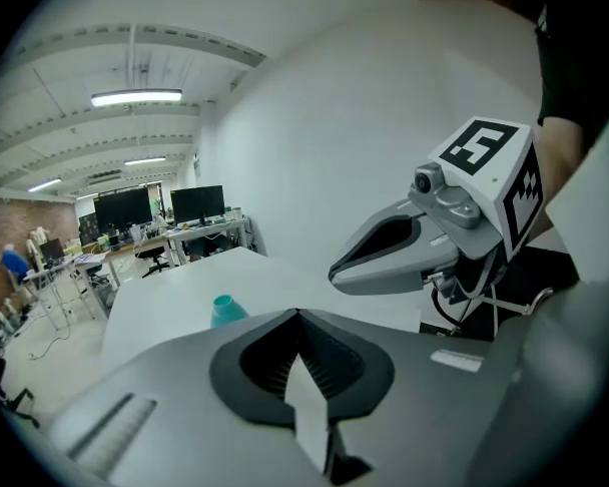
The camera sees pixel <170, 315> at a depth of 279 mm.
Depth comparison of pixel <251, 116> and pixel <427, 301>: the farther is pixel <251, 116>.
With pixel <367, 308> set to zero depth, pixel <399, 153> sits at 396 mm.
